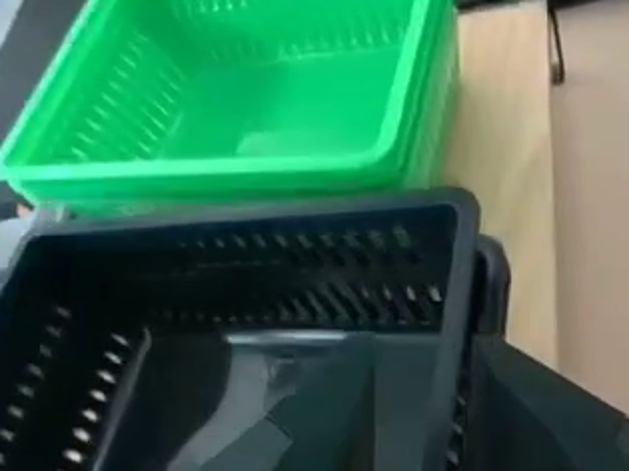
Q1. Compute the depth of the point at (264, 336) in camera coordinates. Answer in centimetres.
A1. Looks like 25.7cm.

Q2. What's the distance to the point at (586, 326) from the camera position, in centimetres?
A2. Somewhere near 24.2cm.

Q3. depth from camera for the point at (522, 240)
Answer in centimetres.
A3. Looks like 23.0cm.

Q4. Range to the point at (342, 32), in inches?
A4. Estimated at 12.5in.

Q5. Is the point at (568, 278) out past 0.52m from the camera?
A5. No

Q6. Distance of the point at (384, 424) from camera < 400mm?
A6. Yes

